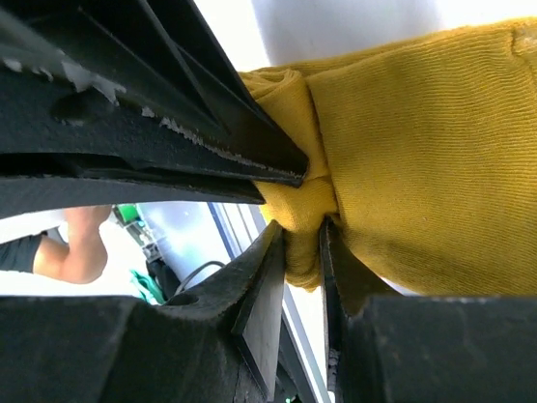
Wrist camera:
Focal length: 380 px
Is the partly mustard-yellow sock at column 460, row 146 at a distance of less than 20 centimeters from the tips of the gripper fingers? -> Yes.
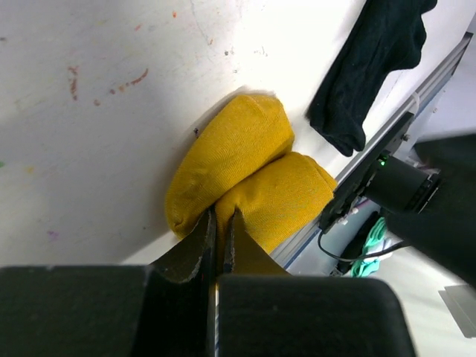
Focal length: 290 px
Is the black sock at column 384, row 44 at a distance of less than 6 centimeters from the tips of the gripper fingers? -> No.
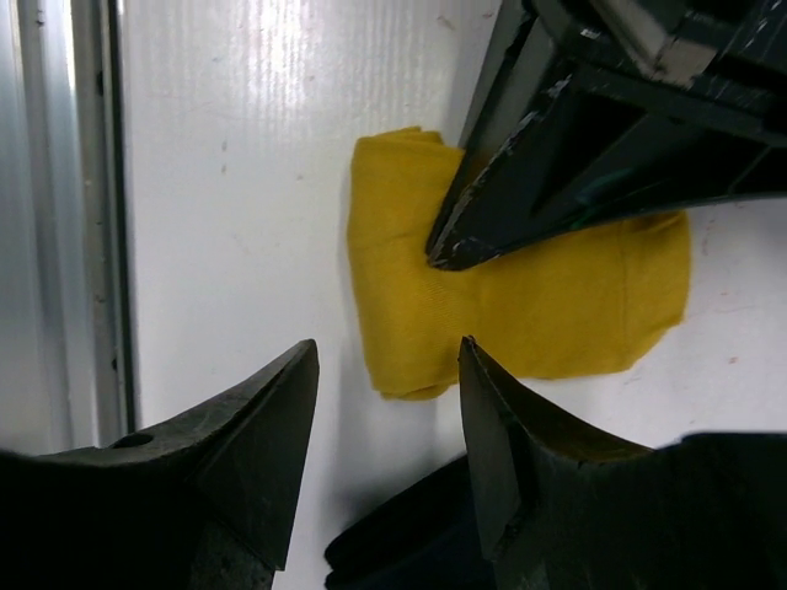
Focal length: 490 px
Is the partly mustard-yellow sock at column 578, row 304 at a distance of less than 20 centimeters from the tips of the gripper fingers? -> Yes.
